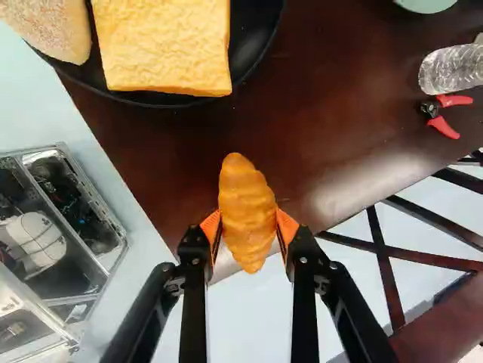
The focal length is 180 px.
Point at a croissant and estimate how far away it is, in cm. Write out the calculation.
Pixel: (247, 208)
Opposite edges: (221, 213), (275, 213)
Apparent span = 275 - 221 = 54 px
Real span ≈ 5.4 cm
Depth = focal length * real span / apparent span = 180 * 5.4 / 54 = 18.0 cm
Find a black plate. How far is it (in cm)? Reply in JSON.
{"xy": [260, 37], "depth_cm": 18.4}
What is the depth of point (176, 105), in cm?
17.8
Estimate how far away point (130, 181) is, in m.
0.205
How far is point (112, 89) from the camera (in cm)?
15.5
